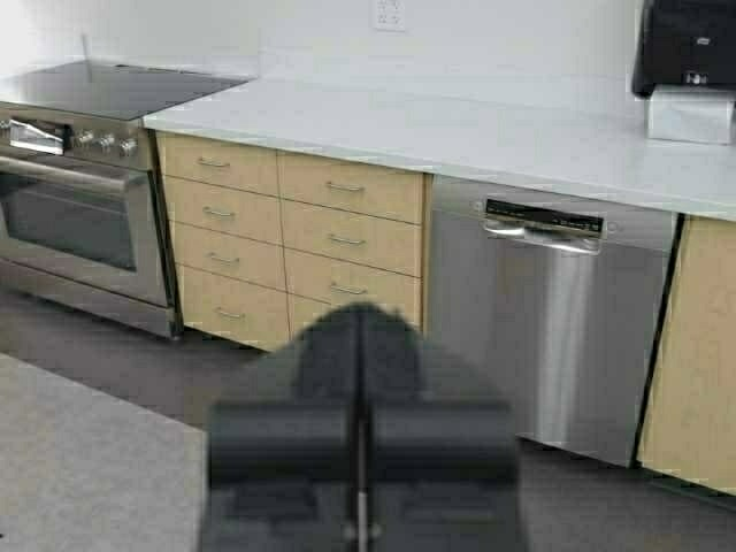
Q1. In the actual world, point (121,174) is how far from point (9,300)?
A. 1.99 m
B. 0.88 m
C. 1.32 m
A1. B

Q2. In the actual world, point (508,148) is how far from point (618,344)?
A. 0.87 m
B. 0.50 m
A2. B

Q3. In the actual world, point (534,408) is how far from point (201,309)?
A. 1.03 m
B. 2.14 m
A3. A

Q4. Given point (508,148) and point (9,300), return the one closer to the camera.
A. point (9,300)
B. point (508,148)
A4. B

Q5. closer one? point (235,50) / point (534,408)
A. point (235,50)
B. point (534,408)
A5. B

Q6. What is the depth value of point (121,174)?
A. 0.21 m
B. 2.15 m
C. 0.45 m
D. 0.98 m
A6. B

